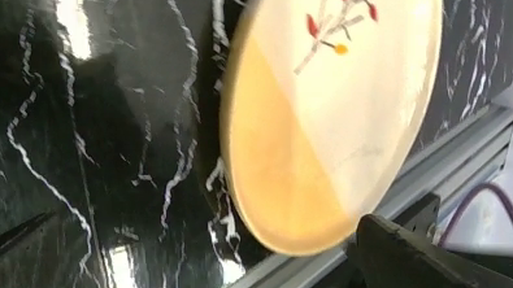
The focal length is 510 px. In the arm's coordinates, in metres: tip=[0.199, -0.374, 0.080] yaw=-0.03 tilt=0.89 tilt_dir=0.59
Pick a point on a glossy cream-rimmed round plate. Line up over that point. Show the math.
Glossy cream-rimmed round plate: pixel (331, 65)
Going straight down, the gripper lands at: (81, 160)
Error right in the image ≈ 0.152 m
Error up in the image ≈ 0.018 m
Image right, in the arm's axes = (cos(yaw), sin(yaw)) = (cos(-0.03), sin(-0.03)) = (1.000, -0.030)
Image up, in the arm's axes = (-sin(yaw), cos(yaw)) = (0.030, 1.000)
Move = error right × image right + error up × image up = 0.152 × (1.000, -0.030) + 0.018 × (0.030, 1.000) = (0.153, 0.013) m
Target = tip + move = (0.199, -0.374) + (0.153, 0.013) = (0.352, -0.361) m
Distance to move = √(0.153² + 0.013²) = 0.154 m
Lined up to begin with (within 0.02 m)? 0.154 ≥ 0.02, so no
